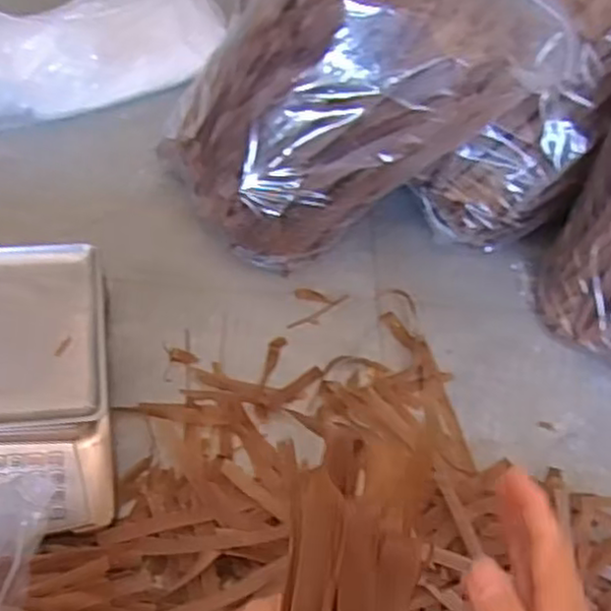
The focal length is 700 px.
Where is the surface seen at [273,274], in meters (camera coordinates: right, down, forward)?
(-0.047, -0.039, 0.967)

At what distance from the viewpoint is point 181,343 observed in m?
0.878

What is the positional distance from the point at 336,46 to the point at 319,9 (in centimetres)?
4.4

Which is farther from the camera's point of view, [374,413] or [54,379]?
[374,413]

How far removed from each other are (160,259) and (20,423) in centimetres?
32.6

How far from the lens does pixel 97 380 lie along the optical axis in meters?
0.720

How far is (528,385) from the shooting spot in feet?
3.064

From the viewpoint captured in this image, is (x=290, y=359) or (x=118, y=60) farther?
(x=118, y=60)

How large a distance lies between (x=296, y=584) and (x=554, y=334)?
740 millimetres

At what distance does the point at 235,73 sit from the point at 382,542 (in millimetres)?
675

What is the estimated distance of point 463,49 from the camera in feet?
2.616

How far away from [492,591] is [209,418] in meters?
0.561

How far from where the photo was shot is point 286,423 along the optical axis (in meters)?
0.835

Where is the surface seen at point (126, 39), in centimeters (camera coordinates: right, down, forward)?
(-27.2, -39.2, 108.3)

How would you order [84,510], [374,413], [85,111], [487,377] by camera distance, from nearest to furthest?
[84,510]
[374,413]
[487,377]
[85,111]

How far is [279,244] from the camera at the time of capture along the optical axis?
93.5 centimetres

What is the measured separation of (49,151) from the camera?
1.006 metres

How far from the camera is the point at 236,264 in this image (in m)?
0.966

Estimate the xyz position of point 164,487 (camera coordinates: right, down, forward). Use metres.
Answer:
(-0.159, 0.206, 0.756)

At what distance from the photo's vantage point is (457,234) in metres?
1.014

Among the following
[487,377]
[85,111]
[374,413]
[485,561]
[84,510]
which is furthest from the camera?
[85,111]

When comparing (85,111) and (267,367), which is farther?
(85,111)

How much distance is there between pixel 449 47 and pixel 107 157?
480 millimetres
